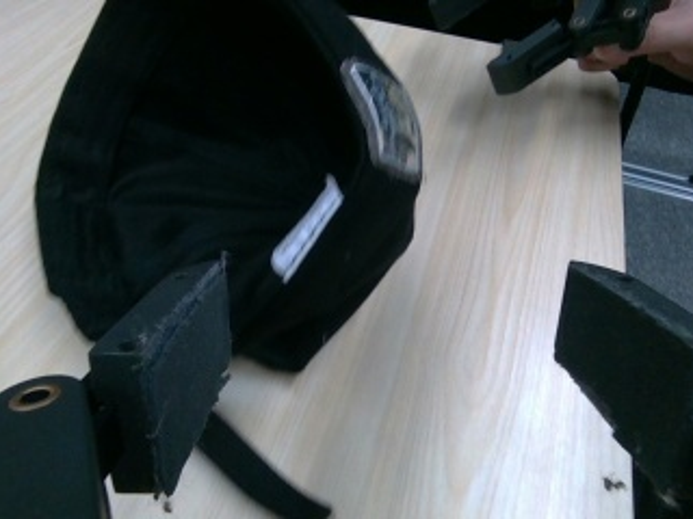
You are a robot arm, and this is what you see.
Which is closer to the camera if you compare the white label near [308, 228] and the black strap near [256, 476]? white label
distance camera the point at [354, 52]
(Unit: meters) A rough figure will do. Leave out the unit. 0.15
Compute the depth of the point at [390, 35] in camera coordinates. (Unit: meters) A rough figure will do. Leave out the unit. 0.40
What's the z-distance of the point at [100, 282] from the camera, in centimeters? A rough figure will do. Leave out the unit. 23
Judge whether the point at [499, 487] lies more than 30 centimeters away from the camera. No.
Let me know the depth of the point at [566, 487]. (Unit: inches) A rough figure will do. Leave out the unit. 8
